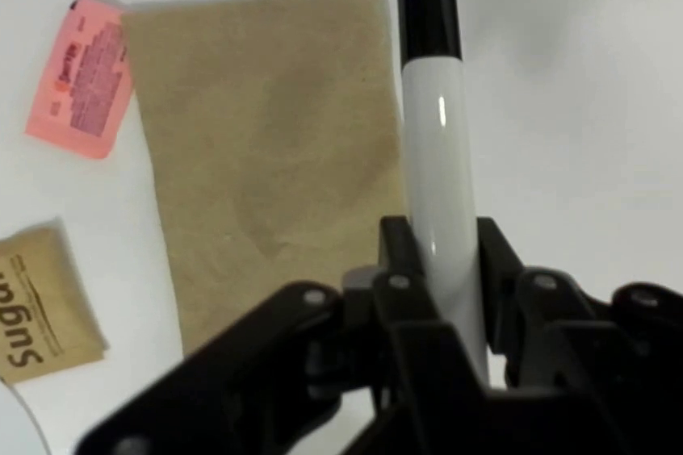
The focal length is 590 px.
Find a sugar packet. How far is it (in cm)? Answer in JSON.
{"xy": [26, 302], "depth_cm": 25.2}
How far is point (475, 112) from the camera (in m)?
0.256
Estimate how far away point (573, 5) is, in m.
0.252
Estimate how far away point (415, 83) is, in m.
0.165
